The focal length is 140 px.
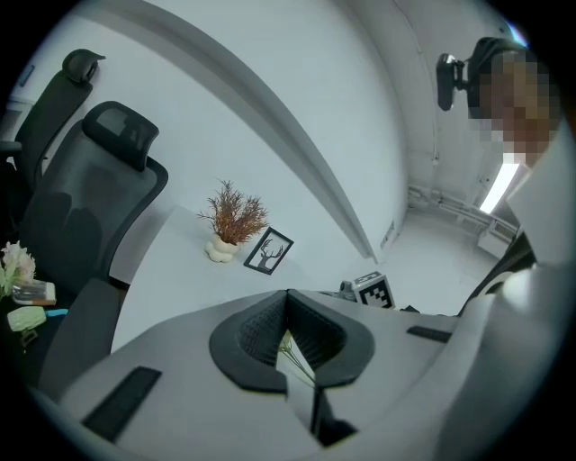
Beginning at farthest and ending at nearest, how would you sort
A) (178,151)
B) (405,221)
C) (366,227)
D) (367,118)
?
1. (405,221)
2. (366,227)
3. (367,118)
4. (178,151)

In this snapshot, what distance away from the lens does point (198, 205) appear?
25.65 inches

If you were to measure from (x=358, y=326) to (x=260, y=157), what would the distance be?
84.0 cm

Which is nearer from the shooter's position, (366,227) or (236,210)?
(236,210)

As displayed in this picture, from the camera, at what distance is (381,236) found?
194.0 cm

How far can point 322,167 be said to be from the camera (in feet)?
2.939

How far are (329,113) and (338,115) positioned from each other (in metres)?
0.093

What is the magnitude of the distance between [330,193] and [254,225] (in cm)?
87.9

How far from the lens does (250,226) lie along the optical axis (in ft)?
1.500

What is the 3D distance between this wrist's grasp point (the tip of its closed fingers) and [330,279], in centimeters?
194.2

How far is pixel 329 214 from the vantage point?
4.141 feet

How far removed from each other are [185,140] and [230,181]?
1.025 ft

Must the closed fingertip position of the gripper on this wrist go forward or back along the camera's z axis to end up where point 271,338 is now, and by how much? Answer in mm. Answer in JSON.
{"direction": "back", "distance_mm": 25}

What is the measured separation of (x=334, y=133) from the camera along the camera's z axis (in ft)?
2.492

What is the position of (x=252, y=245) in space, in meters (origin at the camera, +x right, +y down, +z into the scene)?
(-0.225, 0.121, 0.875)

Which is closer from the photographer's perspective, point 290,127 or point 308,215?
point 290,127

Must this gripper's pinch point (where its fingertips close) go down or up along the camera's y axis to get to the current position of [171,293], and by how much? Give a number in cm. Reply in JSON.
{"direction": "down", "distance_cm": 8.0}

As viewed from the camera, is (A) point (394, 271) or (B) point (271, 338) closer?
(B) point (271, 338)

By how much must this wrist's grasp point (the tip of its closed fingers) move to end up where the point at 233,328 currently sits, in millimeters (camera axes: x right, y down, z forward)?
(-35, -1, -52)

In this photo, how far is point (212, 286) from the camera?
31.8cm

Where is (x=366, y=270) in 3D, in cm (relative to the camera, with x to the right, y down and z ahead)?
(165.1, 90.1, 249.3)

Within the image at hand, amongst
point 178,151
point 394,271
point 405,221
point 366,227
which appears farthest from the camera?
point 405,221

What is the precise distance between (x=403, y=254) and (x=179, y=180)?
142.34 inches

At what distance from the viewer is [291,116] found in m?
0.594

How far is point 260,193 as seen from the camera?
81.8 cm

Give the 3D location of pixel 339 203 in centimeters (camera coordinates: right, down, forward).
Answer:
(51.5, -22.4, 125.8)

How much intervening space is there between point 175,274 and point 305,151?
92.9 cm
